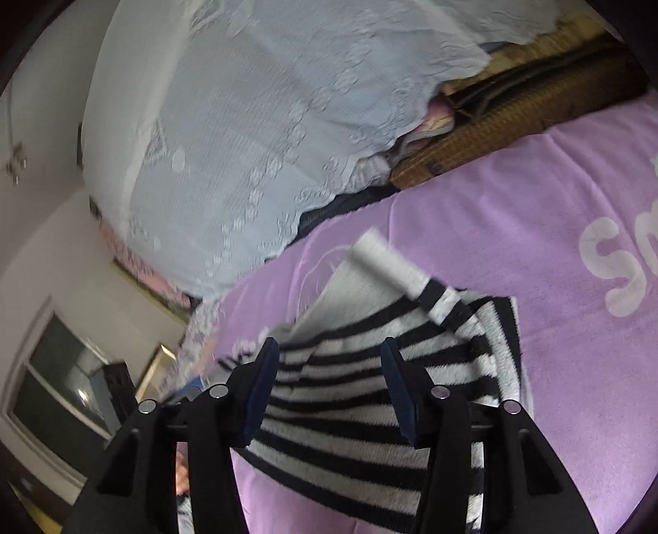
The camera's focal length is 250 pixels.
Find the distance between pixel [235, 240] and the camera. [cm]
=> 75.6 cm
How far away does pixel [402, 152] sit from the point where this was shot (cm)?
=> 42.2 cm
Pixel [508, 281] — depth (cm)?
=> 16.0 cm
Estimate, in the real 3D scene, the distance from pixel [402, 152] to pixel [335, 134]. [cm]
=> 13.1 cm
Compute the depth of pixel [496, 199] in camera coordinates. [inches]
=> 7.5 in
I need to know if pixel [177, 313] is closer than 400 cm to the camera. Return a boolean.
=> True
